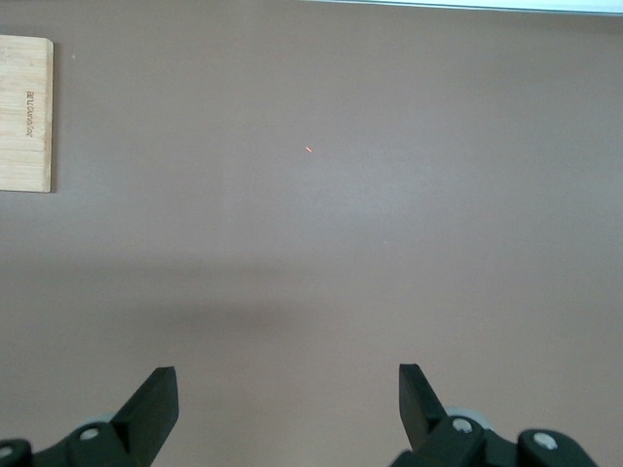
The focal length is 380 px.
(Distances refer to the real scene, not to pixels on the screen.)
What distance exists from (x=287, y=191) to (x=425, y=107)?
262mm

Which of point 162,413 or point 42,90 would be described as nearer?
point 162,413

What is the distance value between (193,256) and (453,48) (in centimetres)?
54.1

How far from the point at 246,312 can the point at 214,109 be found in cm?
33.4

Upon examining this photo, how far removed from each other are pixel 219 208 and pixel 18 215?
0.329 m

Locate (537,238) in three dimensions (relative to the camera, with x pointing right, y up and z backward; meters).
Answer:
(0.372, -0.006, -0.622)

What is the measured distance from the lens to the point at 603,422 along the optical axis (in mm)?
638

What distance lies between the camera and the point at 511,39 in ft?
1.985

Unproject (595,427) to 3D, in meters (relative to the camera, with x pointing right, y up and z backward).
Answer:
(0.481, -0.329, -0.639)

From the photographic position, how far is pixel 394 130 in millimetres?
610

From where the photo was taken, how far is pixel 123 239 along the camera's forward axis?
2.009ft

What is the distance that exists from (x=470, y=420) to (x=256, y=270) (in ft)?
1.743

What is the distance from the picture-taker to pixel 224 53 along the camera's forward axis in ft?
1.969

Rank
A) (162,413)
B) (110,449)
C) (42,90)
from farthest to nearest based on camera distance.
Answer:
1. (42,90)
2. (162,413)
3. (110,449)

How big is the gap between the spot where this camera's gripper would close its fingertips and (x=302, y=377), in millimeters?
496

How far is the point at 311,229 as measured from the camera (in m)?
0.615

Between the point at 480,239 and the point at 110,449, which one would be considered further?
the point at 480,239

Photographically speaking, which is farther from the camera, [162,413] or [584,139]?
[584,139]

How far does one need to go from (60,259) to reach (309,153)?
0.442 metres

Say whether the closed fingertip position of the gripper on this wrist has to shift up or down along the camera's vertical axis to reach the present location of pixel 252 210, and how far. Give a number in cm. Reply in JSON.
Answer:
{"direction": "up", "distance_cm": 9.9}

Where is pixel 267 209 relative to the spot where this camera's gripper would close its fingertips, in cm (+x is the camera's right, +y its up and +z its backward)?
(-6.5, 10.1, -44.9)

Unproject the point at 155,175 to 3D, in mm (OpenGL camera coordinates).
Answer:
(-257, 96, -608)

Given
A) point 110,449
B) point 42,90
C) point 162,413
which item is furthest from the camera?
point 42,90

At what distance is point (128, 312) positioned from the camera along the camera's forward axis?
618mm

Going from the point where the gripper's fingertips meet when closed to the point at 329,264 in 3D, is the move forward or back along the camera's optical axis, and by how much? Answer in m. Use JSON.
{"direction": "forward", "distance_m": 0.455}

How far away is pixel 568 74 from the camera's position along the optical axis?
60.9cm

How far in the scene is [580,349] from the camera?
632 millimetres
